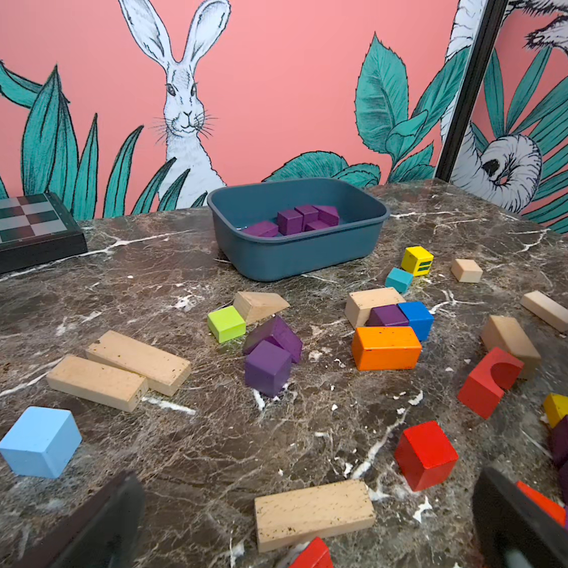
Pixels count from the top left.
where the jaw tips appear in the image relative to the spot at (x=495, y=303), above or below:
Below
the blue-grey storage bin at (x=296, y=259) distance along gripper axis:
0.34 m
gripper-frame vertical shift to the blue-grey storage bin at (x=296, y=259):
Down 0.07 m
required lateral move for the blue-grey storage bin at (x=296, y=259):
Left
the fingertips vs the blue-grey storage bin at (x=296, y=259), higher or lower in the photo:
Lower
